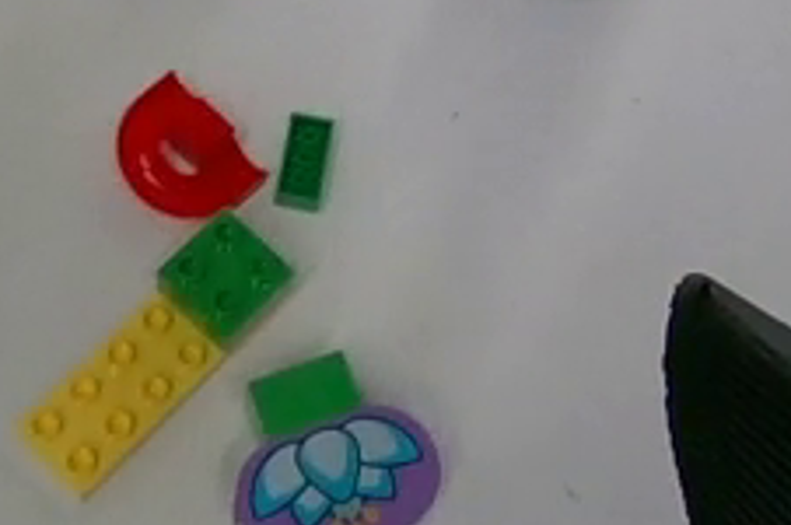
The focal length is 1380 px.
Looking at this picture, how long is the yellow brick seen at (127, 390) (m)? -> I make the yellow brick seen at (127, 390) about 0.066 m.
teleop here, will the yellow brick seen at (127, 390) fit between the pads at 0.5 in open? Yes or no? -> no
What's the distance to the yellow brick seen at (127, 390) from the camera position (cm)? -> About 43.9 cm from the camera.
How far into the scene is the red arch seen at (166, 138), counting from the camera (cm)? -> That's 47.1 cm.
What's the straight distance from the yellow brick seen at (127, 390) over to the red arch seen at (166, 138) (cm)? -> Close to 8.7 cm.
